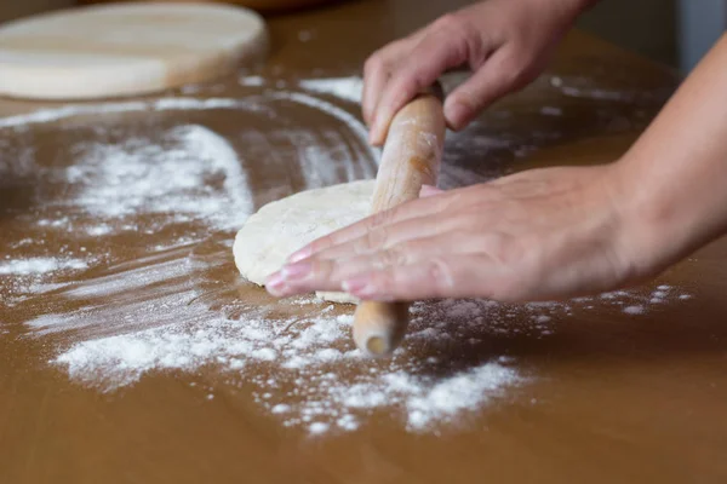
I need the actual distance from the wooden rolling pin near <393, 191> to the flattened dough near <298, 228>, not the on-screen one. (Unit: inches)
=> 2.9 inches
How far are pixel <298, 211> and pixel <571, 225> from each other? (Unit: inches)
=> 8.3 inches
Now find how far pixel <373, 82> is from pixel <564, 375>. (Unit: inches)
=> 11.2 inches
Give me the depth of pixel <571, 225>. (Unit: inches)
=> 19.9 inches
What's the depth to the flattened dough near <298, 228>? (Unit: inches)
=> 26.0 inches
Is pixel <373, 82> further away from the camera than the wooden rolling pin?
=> yep
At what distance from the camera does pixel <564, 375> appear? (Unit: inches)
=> 21.5 inches
